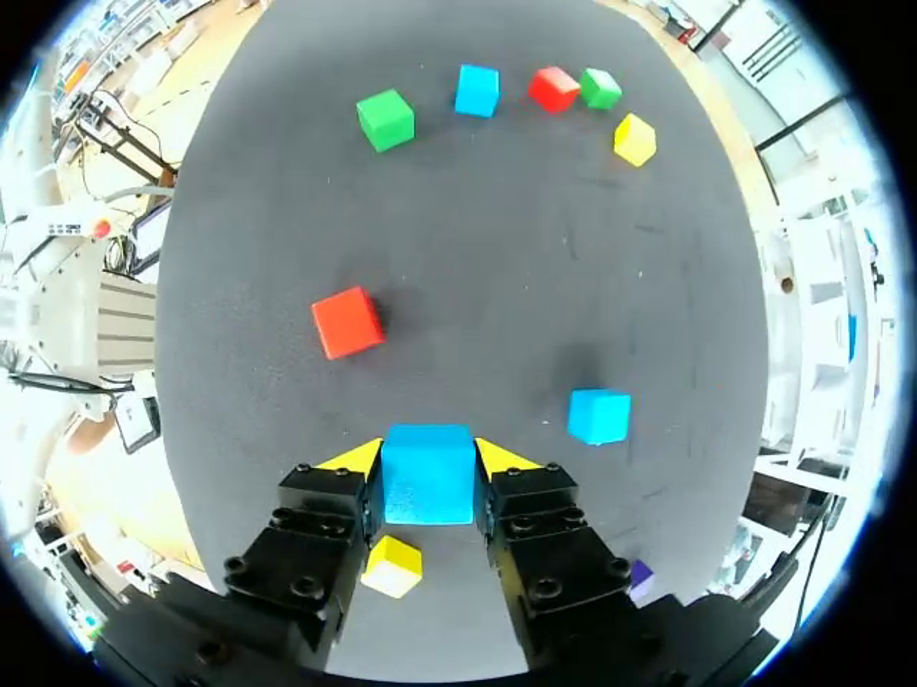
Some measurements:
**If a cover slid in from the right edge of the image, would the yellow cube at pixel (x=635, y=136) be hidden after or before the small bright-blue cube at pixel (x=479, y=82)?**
Before.

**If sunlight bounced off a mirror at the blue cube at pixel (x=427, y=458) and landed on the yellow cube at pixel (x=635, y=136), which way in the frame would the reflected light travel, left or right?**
Right.

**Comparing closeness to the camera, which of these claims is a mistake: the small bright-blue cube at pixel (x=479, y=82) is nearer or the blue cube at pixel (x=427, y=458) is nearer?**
The small bright-blue cube is nearer.

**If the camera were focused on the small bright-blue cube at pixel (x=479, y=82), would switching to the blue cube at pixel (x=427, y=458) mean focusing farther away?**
No.

